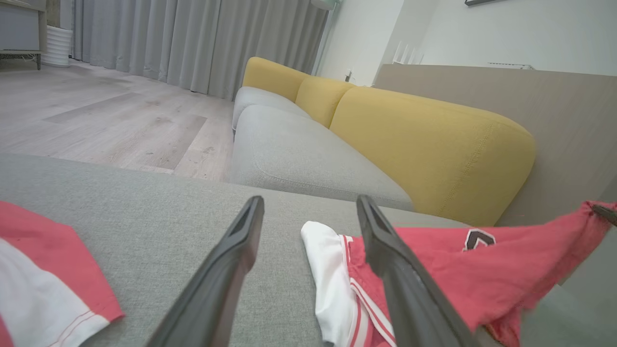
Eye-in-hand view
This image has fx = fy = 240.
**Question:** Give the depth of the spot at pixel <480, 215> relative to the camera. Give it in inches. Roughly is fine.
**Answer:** 31

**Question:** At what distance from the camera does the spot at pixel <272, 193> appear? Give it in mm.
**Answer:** 407

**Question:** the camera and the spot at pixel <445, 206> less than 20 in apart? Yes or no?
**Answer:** no

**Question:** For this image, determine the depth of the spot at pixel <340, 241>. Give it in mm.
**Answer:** 295

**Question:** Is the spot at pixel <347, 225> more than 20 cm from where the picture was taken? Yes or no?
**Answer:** yes

